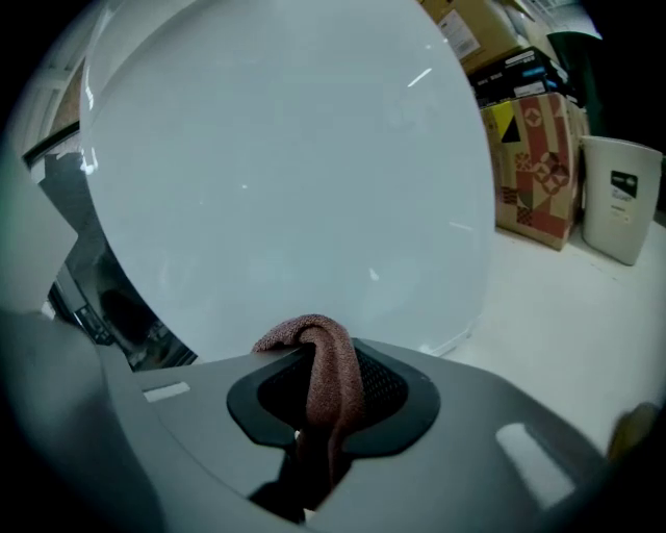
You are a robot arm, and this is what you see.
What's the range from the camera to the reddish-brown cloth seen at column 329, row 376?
7.3 centimetres
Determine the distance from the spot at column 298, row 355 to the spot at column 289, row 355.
0.5 centimetres
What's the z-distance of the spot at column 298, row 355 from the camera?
7.6 centimetres
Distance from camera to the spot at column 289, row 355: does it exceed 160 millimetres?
No
